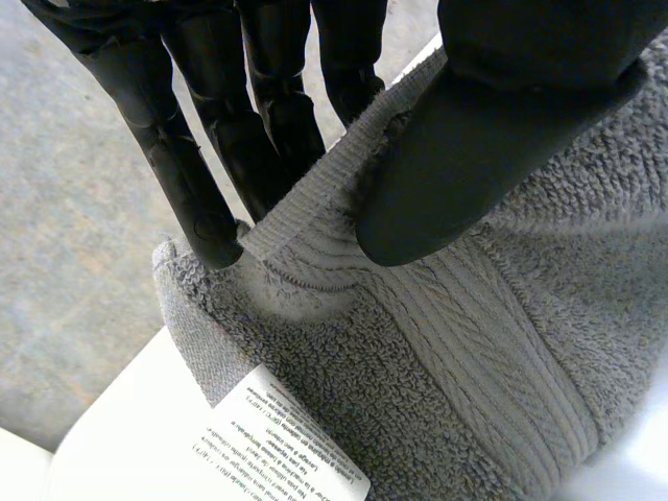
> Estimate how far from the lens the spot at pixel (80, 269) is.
62 centimetres from the camera.
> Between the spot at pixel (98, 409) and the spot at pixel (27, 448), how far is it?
~10 centimetres
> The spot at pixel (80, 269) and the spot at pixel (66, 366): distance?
They're about 15 centimetres apart.
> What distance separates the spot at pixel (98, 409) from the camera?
Depth: 61 centimetres.
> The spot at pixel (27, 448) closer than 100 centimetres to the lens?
Yep.
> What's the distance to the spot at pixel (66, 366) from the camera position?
Depth: 62 centimetres.
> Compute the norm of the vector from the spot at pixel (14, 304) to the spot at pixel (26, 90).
I'd say 30 centimetres.
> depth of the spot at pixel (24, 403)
About 60 centimetres.
